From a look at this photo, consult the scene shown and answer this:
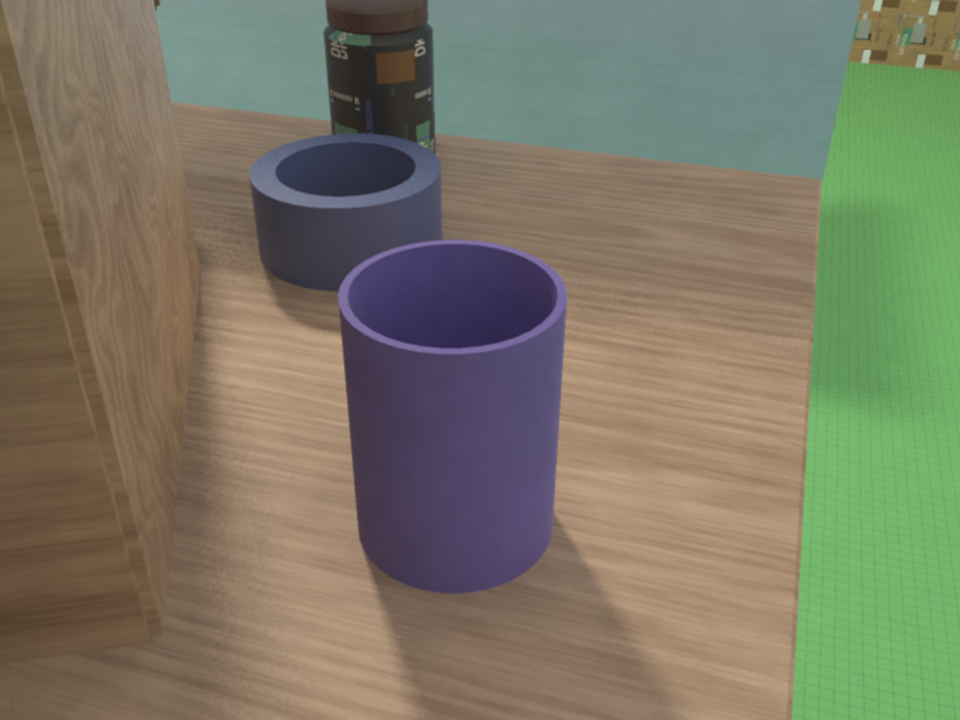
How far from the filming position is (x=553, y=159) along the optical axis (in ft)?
2.20

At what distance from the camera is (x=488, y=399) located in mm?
299

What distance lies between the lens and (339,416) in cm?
42.8

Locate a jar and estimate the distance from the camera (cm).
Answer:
(381,69), 59.6 cm

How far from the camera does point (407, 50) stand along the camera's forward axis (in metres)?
0.59

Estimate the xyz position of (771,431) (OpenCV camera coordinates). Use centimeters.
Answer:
(12.5, 3.1, 42.0)

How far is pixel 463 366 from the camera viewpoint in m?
0.29

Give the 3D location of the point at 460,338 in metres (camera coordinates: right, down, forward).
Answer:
(-0.007, -0.008, 0.368)

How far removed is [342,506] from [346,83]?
32.2 centimetres

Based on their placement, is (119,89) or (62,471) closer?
(62,471)

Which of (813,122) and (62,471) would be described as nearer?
(62,471)

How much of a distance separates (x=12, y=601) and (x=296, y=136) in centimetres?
46.6

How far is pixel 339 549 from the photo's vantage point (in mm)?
360

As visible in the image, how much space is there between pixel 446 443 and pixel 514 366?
1.31 inches

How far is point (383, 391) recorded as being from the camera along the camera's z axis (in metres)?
0.30

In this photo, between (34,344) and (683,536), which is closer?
(34,344)

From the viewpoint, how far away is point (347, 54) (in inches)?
23.40

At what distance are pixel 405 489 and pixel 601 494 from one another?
9.8 cm
